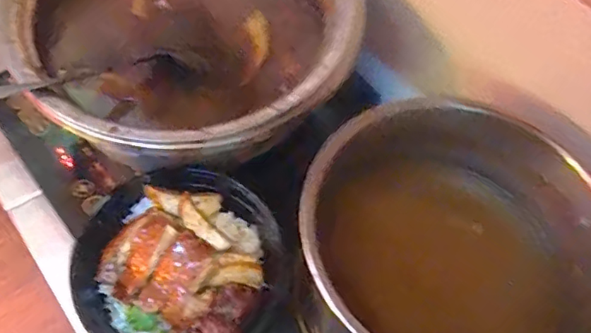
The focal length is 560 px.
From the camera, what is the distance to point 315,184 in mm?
400

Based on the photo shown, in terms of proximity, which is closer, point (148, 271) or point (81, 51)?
point (148, 271)

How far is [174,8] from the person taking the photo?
0.585 meters

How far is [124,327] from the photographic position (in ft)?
1.415

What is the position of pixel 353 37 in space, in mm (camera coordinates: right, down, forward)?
(48, -108, 491)

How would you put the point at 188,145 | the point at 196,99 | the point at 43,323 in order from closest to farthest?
the point at 188,145 < the point at 196,99 < the point at 43,323

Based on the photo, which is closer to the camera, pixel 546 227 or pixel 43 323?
pixel 546 227

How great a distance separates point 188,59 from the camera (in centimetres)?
53.8

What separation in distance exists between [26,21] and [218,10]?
0.192 meters

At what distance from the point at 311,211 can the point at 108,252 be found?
0.567 ft

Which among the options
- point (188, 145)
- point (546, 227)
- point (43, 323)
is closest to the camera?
point (188, 145)

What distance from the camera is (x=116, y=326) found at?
434 mm

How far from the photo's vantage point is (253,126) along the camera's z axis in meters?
0.438

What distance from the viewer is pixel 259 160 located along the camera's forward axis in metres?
0.523

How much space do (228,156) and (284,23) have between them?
0.160m

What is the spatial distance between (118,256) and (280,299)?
142 millimetres

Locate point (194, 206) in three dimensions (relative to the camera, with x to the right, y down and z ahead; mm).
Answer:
(-87, 35, 478)

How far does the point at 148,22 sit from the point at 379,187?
291 mm

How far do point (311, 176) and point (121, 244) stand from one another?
0.166 metres

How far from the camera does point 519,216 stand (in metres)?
0.480

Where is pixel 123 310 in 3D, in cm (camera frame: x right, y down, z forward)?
(-13.6, 11.4, 43.2)

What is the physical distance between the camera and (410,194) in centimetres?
49.3

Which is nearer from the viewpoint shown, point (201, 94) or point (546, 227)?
point (546, 227)
